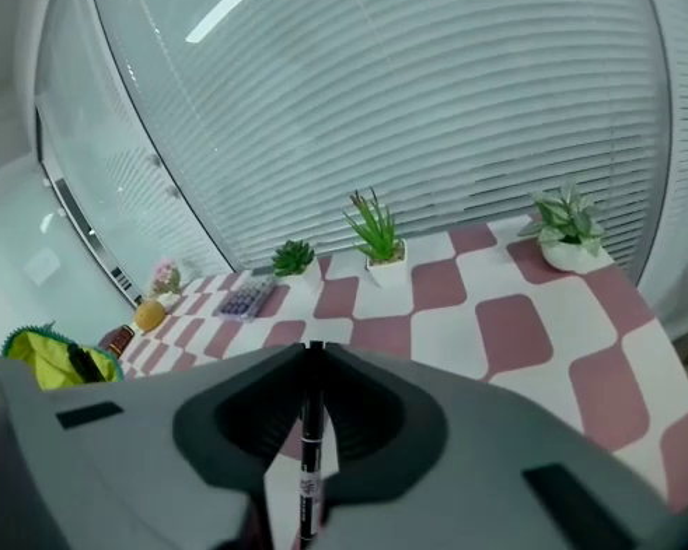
So how far away from us is the spot at pixel (321, 273) in this picture, in centimetres? Return JSON.

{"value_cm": 39}

Does the spot at pixel (160, 217) lie farther from the camera than the spot at pixel (282, 76)? Return JSON.

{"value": true}

What is the Euclidean distance between the spot at pixel (160, 217) and the spot at pixel (342, 295), in centimetres? Return JSON.

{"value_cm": 66}

